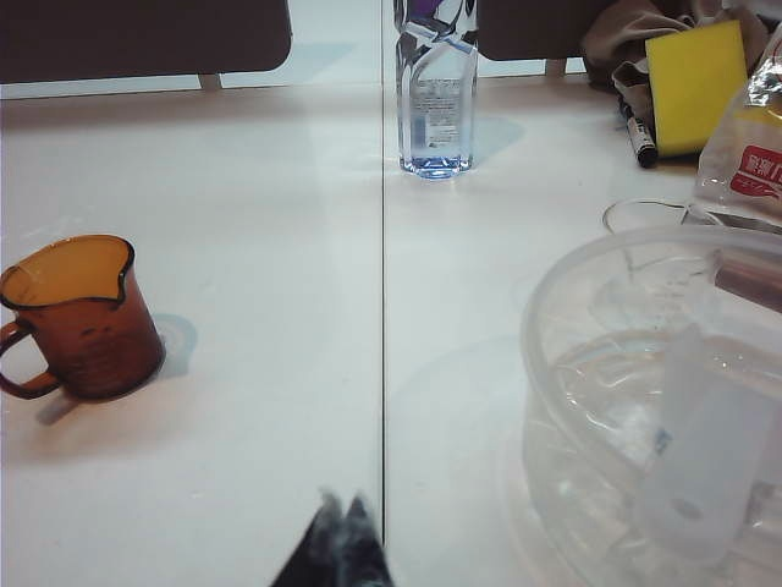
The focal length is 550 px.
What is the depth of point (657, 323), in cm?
29.3
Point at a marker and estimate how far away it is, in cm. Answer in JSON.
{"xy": [637, 137], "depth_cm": 47.1}
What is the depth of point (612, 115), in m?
0.543
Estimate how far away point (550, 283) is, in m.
0.336
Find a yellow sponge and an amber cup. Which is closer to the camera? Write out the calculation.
Yellow sponge: at (693, 67), depth ≈ 44.2 cm
Amber cup: at (75, 319), depth ≈ 24.3 cm
Comparison: 24.3 < 44.2
Closer to the camera: amber cup
